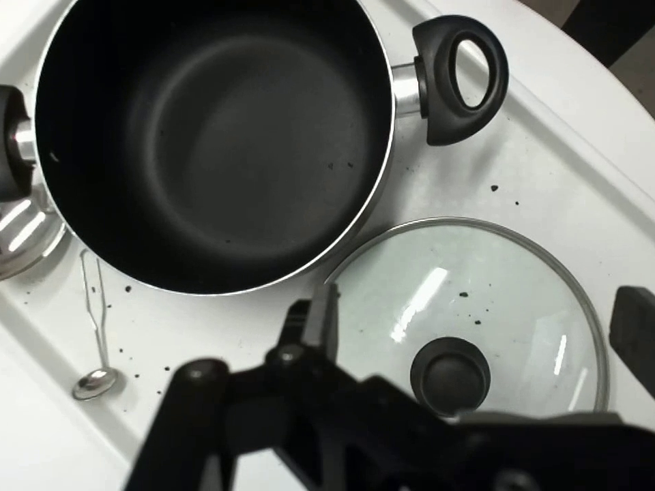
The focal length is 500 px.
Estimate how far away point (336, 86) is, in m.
0.42
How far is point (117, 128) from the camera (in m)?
0.41
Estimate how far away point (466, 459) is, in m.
0.08
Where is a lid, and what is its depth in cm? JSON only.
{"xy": [470, 324], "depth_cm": 41.6}
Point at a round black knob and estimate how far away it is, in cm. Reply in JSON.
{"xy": [449, 365], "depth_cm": 36.5}
